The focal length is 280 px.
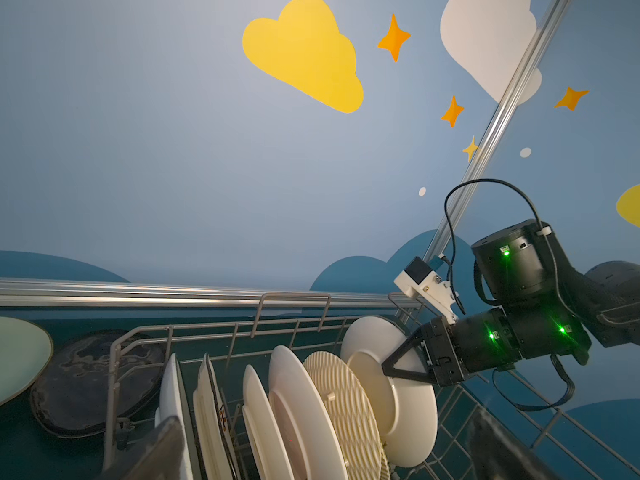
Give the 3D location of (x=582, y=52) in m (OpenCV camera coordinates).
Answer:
(0.626, -0.413, 0.701)

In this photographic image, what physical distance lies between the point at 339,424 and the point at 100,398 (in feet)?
1.11

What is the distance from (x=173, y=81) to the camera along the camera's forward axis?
1.480 feet

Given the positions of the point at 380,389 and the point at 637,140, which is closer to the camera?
the point at 380,389

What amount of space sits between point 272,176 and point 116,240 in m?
0.29

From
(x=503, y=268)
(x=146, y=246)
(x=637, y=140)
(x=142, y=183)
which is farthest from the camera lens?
(x=637, y=140)

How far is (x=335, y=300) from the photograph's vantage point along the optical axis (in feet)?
2.49

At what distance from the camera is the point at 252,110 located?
1.697 ft

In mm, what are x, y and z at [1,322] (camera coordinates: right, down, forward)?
(-476, 114, 424)

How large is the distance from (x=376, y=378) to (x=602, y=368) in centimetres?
59.3

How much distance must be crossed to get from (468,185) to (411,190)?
210 mm

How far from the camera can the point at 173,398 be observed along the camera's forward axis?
0.21 metres

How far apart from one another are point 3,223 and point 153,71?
0.30 m

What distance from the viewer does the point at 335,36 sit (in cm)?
53.2

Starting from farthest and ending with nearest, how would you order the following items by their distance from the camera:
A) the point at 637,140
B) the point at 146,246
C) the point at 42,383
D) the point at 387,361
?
the point at 637,140 → the point at 146,246 → the point at 42,383 → the point at 387,361

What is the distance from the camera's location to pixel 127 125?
447mm

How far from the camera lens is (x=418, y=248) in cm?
91.5

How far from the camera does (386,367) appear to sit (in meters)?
0.34

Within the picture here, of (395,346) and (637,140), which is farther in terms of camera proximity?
(637,140)

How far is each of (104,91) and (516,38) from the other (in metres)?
0.89

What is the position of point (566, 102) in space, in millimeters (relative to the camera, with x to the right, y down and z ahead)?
(605, -312, 709)

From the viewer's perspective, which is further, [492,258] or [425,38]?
[425,38]

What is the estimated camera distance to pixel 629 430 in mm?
536
